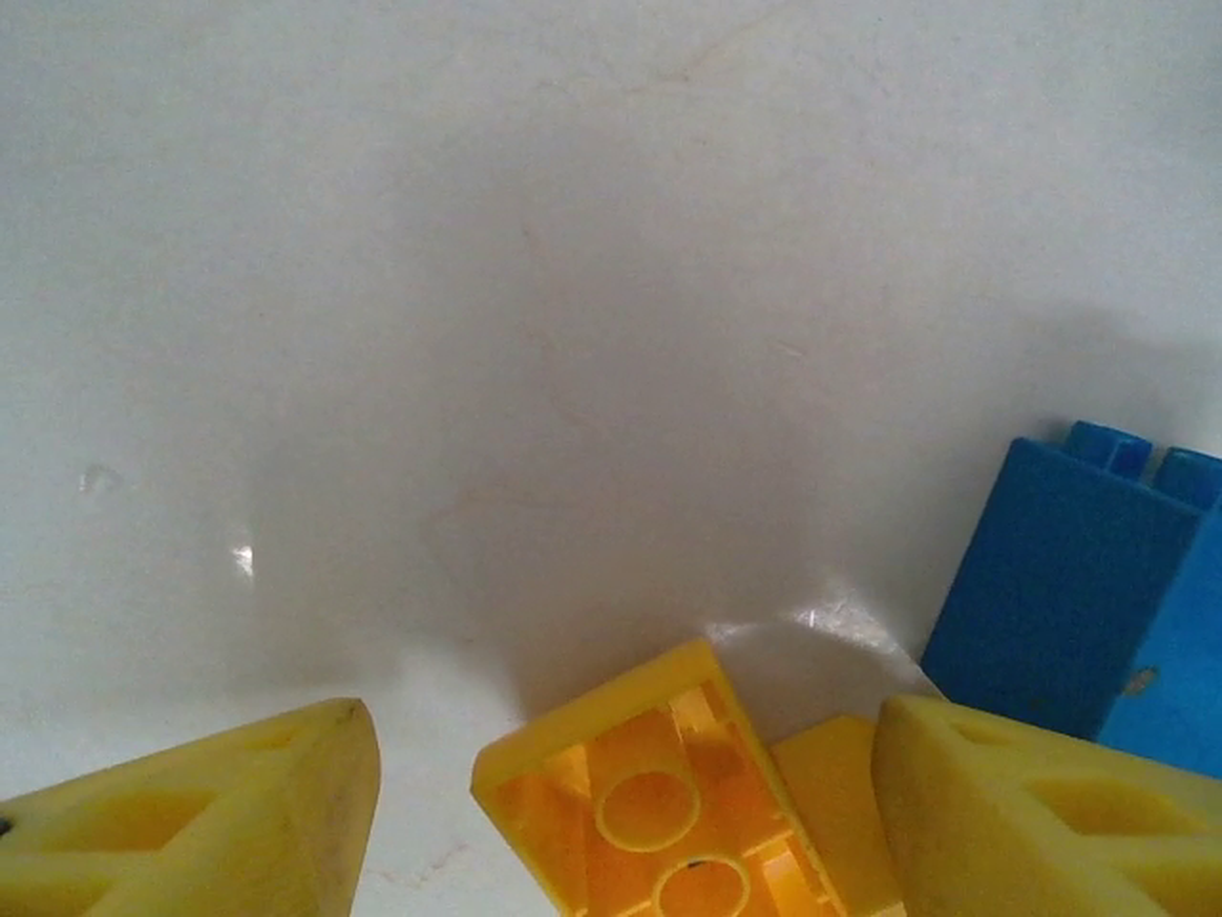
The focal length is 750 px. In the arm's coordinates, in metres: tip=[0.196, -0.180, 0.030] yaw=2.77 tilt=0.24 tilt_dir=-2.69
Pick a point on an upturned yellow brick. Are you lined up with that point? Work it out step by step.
Upturned yellow brick: at (648, 851)
Where the gripper would land: (624, 736)
Error right in the picture ≈ 0.001 m
Error up in the picture ≈ -0.011 m
Picture right, in the arm's axes = (cos(yaw), sin(yaw)) = (cos(2.77), sin(2.77)) = (-0.932, 0.363)
Picture up, in the arm's axes = (-sin(yaw), cos(yaw)) = (-0.363, -0.932)
Move = error right × picture right + error up × picture up = 0.001 × (-0.932, 0.363) + (-0.011) × (-0.363, -0.932) = (0.003, 0.011) m
Target = tip + move = (0.196, -0.180) + (0.003, 0.011) = (0.199, -0.169) m
Length of the move = √(0.003² + 0.011²) = 0.011 m
Lined up (within 0.02 m)? 0.011 < 0.02, so yes
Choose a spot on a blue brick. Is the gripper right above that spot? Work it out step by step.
Blue brick: at (1079, 593)
Where the gripper would land: (624, 736)
Error right in the picture ≈ 0.053 m
Error up in the picture ≈ 0.019 m
Picture right, in the arm's axes = (cos(yaw), sin(yaw)) = (cos(2.77), sin(2.77)) = (-0.932, 0.363)
Picture up, in the arm's axes = (-sin(yaw), cos(yaw)) = (-0.363, -0.932)
Move = error right × picture right + error up × picture up = 0.053 × (-0.932, 0.363) + 0.019 × (-0.363, -0.932) = (-0.056, 0.002) m
Target = tip + move = (0.196, -0.180) + (-0.056, 0.002) = (0.140, -0.178) m
Length of the move = √((-0.056)² + 0.002²) = 0.056 m
Lined up (within 0.02 m)? 0.056 ≥ 0.02, so no
